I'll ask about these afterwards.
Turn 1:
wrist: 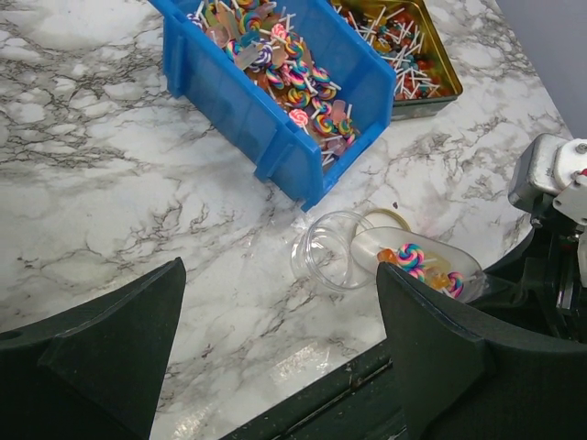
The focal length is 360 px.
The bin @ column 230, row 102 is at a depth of 13.7 inches.
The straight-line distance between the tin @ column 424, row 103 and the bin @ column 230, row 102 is 10.8 inches.
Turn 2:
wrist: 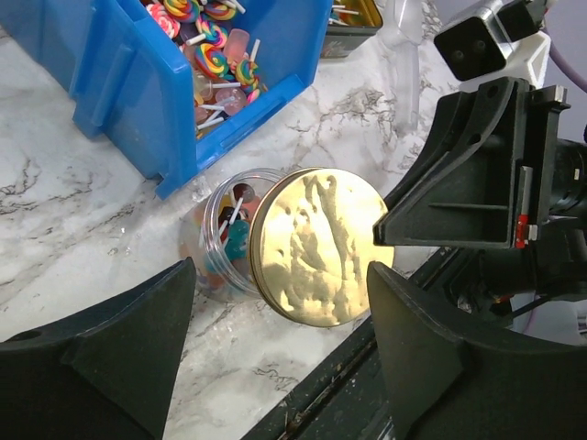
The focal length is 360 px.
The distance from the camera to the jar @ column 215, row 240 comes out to 8.1 inches.
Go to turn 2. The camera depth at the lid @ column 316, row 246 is 7.1 inches.
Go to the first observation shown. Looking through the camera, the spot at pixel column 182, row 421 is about 12.7 inches away.
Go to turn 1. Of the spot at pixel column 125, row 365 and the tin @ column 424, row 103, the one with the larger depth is the tin @ column 424, row 103.
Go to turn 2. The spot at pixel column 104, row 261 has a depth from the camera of 8.5 inches.
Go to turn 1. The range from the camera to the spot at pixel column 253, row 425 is 13.5 inches.
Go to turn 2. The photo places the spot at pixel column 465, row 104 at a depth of 9.2 inches.
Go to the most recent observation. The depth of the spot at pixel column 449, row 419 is 2.8 inches.
